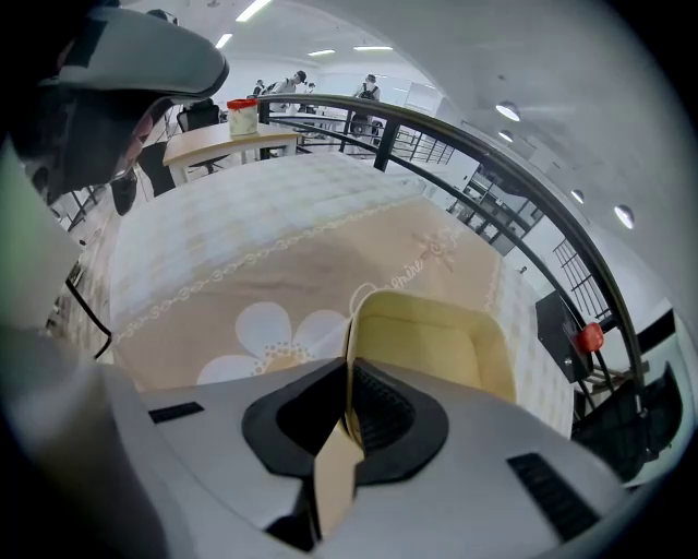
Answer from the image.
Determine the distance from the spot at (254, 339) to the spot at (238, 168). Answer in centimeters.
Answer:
49.7 cm.
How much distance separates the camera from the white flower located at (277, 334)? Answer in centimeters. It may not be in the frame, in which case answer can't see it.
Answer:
16.3 cm.
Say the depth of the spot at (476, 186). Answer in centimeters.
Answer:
502.8 cm.
